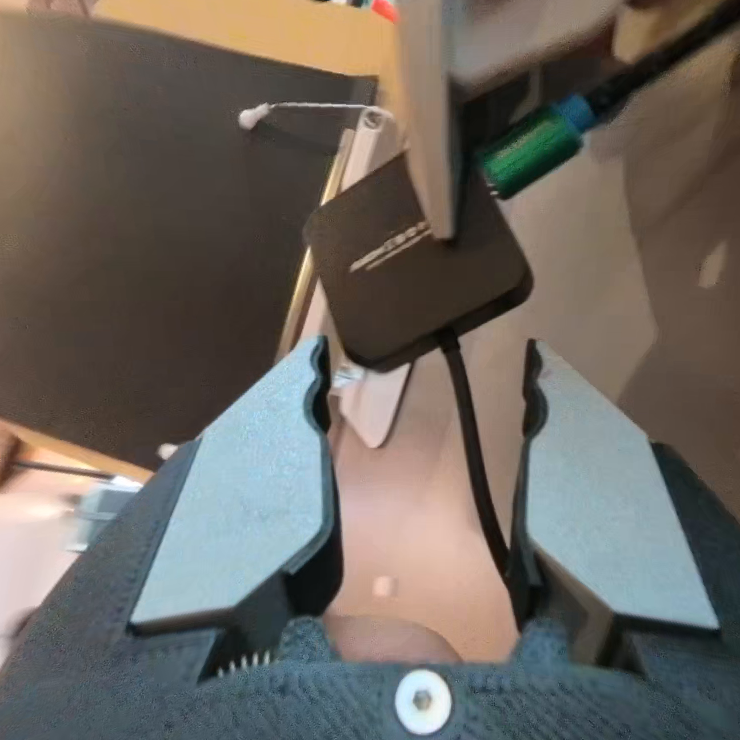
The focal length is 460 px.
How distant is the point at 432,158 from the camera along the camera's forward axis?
0.413 feet

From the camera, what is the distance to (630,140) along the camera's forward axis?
0.637ft

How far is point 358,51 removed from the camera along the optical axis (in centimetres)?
30.4

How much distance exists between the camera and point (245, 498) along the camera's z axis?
8.2cm

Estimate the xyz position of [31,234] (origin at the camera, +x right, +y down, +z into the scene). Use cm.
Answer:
(-23.5, -9.6, 36.6)

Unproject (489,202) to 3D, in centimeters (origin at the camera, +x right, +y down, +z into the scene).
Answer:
(3.5, -4.8, 12.9)

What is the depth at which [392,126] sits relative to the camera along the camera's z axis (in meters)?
0.288

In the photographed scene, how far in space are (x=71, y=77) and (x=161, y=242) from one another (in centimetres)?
14.1

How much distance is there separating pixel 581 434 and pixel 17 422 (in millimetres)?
392

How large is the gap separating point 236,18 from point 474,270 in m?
0.307

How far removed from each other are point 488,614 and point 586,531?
6.29 inches

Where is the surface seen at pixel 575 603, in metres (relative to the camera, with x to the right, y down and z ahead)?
(0.029, 0.033, 0.061)

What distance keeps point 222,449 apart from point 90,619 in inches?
1.33

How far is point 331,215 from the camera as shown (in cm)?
15.3

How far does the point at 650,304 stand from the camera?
0.161 meters

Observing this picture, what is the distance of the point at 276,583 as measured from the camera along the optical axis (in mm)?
67

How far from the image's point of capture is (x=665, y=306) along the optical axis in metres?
0.155
